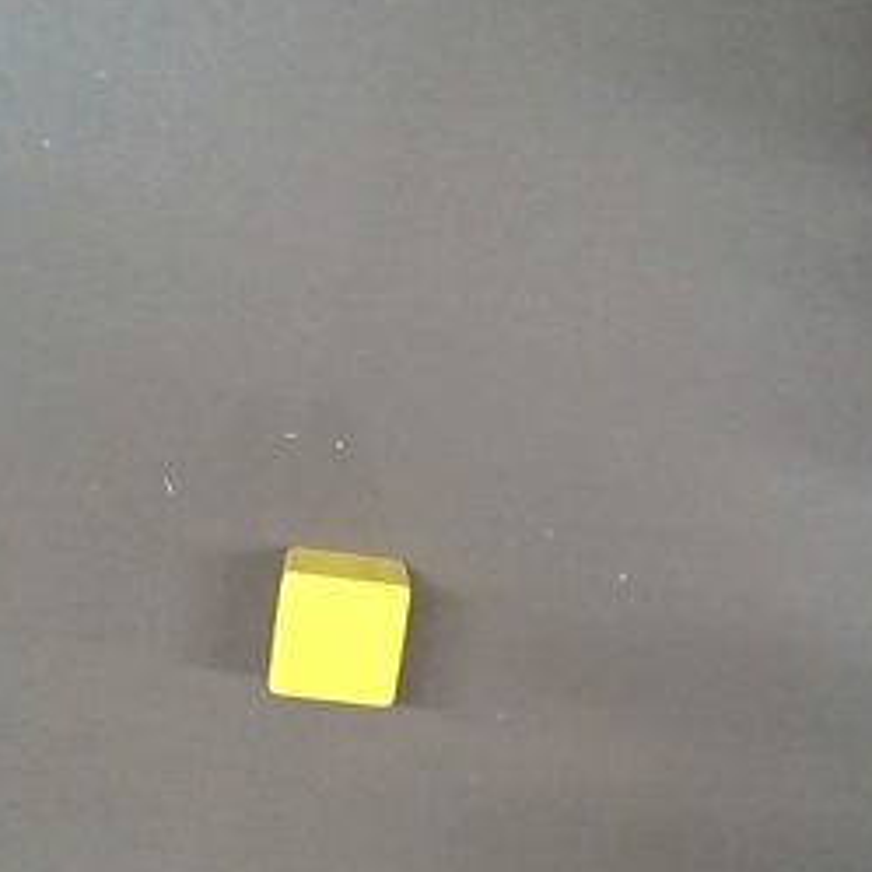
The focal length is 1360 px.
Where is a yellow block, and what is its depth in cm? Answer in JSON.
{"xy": [337, 628], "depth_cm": 52.9}
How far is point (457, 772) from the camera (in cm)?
59.0
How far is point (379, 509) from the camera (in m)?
0.568
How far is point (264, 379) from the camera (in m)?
0.556
